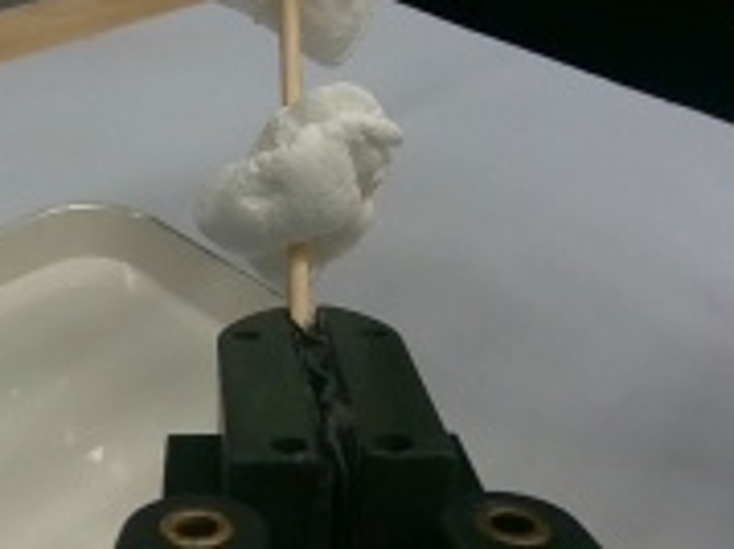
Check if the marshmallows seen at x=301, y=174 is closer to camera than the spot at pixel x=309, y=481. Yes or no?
No.
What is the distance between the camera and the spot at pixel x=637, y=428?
297 millimetres.
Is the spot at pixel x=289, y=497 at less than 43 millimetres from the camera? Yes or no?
No.
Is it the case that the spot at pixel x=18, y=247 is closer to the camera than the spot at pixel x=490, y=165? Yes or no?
Yes.
